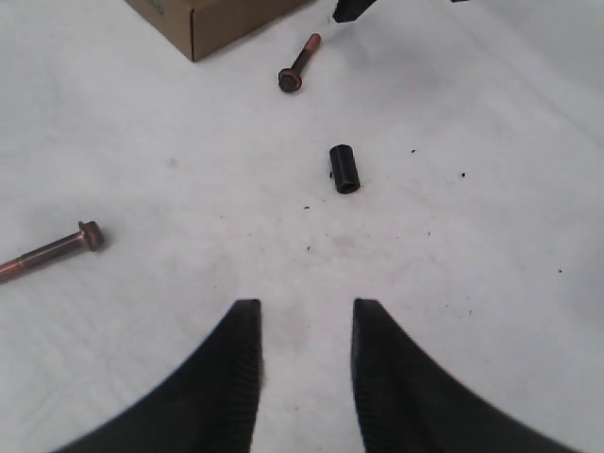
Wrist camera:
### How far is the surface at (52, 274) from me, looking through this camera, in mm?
Roughly 282 millimeters.

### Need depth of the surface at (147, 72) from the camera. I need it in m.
Roughly 0.367 meters.

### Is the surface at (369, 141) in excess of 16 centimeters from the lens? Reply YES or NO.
YES.

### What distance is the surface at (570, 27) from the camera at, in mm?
Roughly 495 millimeters.

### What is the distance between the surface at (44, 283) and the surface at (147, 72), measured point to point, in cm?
Roughly 17.8 centimeters.

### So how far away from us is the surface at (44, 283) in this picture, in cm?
Roughly 27.9 centimeters.

